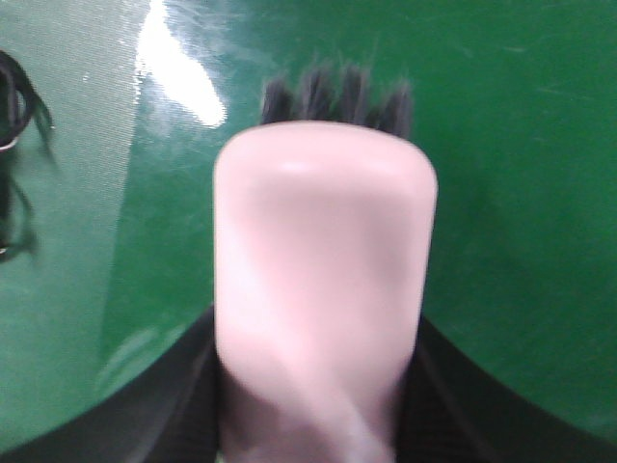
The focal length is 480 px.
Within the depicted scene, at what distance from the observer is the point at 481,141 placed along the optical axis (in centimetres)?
22.9

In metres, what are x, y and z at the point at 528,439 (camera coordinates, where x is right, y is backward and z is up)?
(0.030, -0.065, -0.030)

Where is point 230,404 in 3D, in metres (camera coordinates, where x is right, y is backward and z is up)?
(-0.016, -0.098, -0.038)

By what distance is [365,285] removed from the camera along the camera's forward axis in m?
0.091

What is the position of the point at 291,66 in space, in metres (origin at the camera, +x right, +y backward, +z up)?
(-0.008, -0.227, 0.072)

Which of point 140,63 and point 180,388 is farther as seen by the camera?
point 140,63

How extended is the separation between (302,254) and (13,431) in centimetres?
28.0

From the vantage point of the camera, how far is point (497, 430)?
6.7 cm

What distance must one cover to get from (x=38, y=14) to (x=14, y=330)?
0.165 m

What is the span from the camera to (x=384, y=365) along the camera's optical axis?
0.096 metres

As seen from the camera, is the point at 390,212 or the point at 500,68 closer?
the point at 390,212

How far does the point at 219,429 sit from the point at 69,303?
0.611 ft

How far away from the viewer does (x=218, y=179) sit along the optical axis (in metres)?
0.090

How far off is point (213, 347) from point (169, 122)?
0.526 ft

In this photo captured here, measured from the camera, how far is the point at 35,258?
254 mm

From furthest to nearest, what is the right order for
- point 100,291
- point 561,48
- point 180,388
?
1. point 100,291
2. point 561,48
3. point 180,388

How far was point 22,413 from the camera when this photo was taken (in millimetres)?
275

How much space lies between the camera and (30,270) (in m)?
0.256

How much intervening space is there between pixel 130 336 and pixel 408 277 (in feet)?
0.696

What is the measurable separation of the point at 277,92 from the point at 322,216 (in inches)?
4.66

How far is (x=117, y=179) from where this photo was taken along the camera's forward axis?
243mm

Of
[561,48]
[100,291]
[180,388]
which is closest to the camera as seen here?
[180,388]

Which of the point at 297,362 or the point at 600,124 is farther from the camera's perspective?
the point at 600,124
